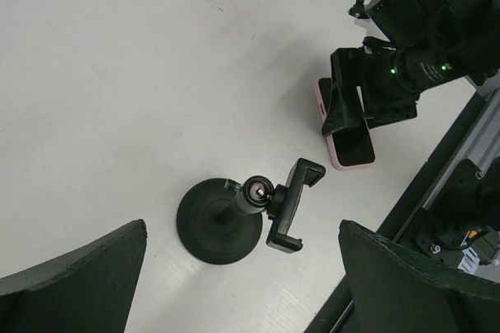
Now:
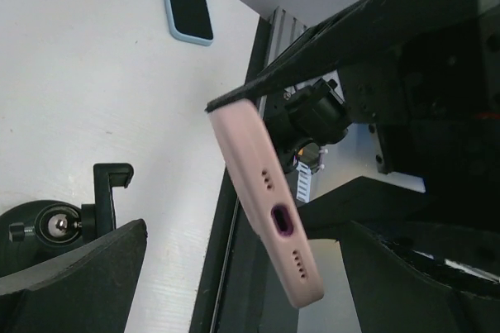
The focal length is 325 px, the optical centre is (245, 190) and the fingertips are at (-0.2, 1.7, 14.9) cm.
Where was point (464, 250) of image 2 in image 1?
out of view
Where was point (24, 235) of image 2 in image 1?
[234, 189]
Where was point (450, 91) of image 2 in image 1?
out of view
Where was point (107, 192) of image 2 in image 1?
[301, 180]
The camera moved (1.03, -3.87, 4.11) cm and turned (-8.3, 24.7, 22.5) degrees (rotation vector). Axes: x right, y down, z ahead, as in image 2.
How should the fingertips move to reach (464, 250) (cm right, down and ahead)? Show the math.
Match in image 1: out of view, so can't triangulate
Depth by eye ≈ 13.8 cm
Right of the camera = (x - centre x) * depth / focal length = (464 - 245) * 13.8 / 325 = 9.3 cm
Down from the camera = (y - centre y) * depth / focal length = (250 - 190) * 13.8 / 325 = 2.5 cm
Offset = (right, down, depth) - fingertips = (9.3, 2.5, 13.8) - (-0.2, 1.7, 14.9) = (9.5, 0.8, -1.1) cm
Between the fingers? no
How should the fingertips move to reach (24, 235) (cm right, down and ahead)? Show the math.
Match in image 1: (234, 189)
Lens distortion: small
Without the rotation = (234, 189) rotated by (8.3, -24.7, -22.5) degrees = (75, 174)
Shift in y = 174 - 235 = -61 px
Pixels from centre = 174 - 190 = -16 px
Depth = (focal length * move down - pixels from centre * move ahead) / shift = (325 * (-3.87) - (-16) * 4.11) / (-61) = (-1257.75 - (-65.76)) / (-61) = -1191.99 / (-61) = 19.5 cm
Right of the camera ≈ -13.5 cm
Down from the camera ≈ 2.8 cm
Offset = (right, down, depth) - fingertips = (-13.5, 2.8, 19.5) - (-0.2, 1.7, 14.9) = (-13.3, 1.1, 4.6) cm
Between the fingers? no
